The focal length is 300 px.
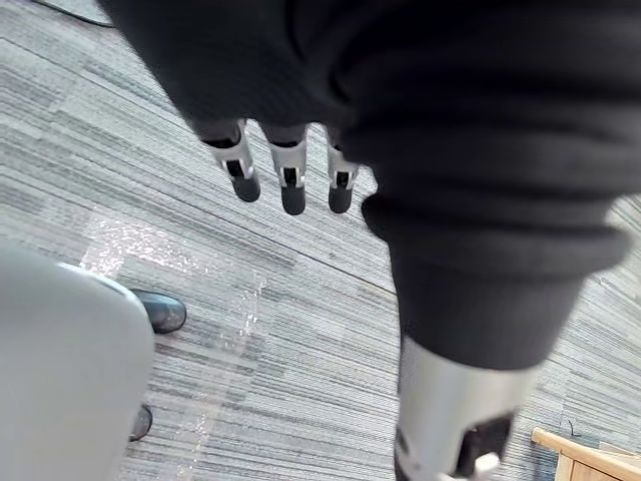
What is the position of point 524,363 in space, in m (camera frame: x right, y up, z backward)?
(0.035, -0.020, -0.054)

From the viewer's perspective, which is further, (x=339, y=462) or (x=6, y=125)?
(x=339, y=462)

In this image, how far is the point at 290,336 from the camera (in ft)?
2.008

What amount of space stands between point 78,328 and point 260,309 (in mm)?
445

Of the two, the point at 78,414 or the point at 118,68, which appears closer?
the point at 78,414

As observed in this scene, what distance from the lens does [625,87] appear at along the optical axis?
4.1 centimetres

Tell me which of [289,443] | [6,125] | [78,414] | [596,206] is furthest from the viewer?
[289,443]

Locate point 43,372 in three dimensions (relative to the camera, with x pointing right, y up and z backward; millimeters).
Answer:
(-126, -54, -133)

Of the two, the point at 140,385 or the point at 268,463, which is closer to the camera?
the point at 140,385

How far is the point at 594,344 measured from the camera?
99.9 cm

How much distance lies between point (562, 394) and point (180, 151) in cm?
122.1

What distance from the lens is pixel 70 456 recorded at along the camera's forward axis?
137 mm

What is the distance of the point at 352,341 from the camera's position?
66.4 cm

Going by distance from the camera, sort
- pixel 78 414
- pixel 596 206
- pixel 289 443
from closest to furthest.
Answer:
pixel 596 206 → pixel 78 414 → pixel 289 443

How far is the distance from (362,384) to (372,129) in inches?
27.15

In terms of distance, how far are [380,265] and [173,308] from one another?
432 millimetres

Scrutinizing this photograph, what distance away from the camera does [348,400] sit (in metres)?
0.653

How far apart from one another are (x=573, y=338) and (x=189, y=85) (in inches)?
48.78

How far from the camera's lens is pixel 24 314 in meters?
0.133

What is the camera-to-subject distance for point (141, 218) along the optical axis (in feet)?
1.717

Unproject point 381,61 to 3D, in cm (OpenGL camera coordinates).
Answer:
(0.9, 3.3, -5.3)

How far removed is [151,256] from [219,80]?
0.535 metres

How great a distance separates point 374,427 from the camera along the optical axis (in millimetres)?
674
